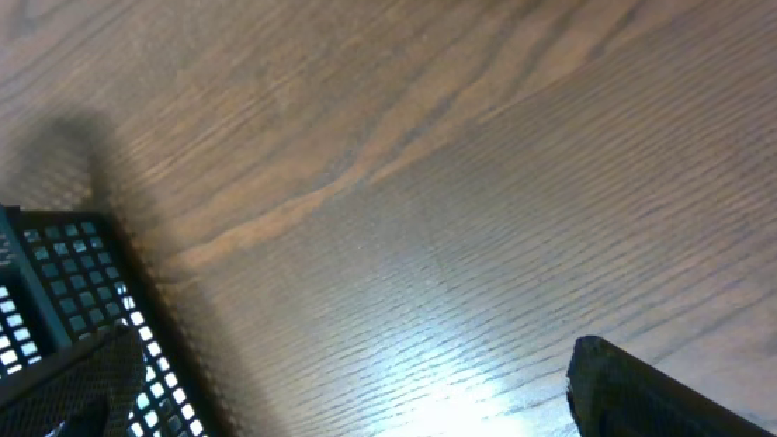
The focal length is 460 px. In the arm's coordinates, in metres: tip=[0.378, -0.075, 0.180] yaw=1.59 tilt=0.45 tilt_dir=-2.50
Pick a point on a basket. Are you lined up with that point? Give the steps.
Basket: pixel (55, 283)
Going straight down, the gripper lands at: (438, 235)
Offset right in the picture ≈ -0.221 m
Offset up in the picture ≈ -0.030 m
Picture right, in the arm's axes = (cos(yaw), sin(yaw)) = (cos(1.59), sin(1.59)) = (-0.019, 1.000)
Picture up, in the arm's axes = (-sin(yaw), cos(yaw)) = (-1.000, -0.019)
Move = offset right · picture right + offset up · picture up = -0.221 · (-0.019, 1.000) + (-0.030) · (-1.000, -0.019) = (0.034, -0.220) m
Target = tip + move = (0.378, -0.075) + (0.034, -0.220) = (0.412, -0.295) m
Length of the move = √(0.034² + (-0.220)²) = 0.223 m
Lined up (within 0.02 m)? 0.223 ≥ 0.02, so no
